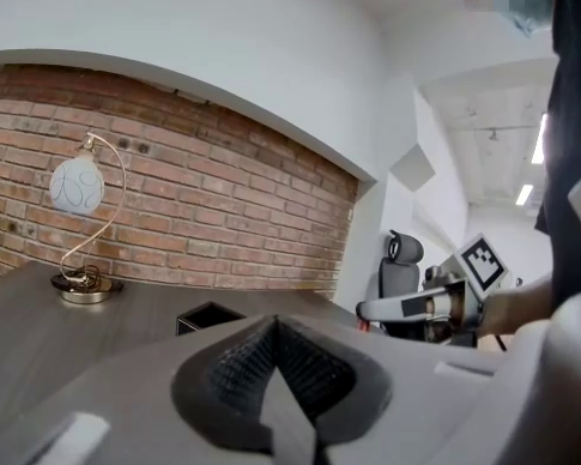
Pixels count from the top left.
In this picture, how far from the camera is the pen holder @ (206, 318)? Round it. Spell it out.
Answer:
twenty-eight centimetres
In this picture, how far from the camera is the surface at (104, 284)? Round it. Spell it out.
Answer:
thirty-three centimetres
In this picture, how far from the camera is the surface at (391, 261)? Round it. Spell it out.
Answer:
eighty centimetres
In this picture, how far from the camera is the surface at (162, 79)? Round it. Spell it out.
Answer:
thirty-eight centimetres
In this picture, how far from the camera is the surface at (181, 237)? Round it. Spell it out.
Answer:
fifty-five centimetres
In this picture, how far from the camera is the surface at (373, 76)? Round it. Spell it out.
Answer:
eighty-nine centimetres
Tell me how far into the scene the surface at (261, 277) sits, measured from the camera. Round it. Spell it out.
Answer:
seventy-six centimetres
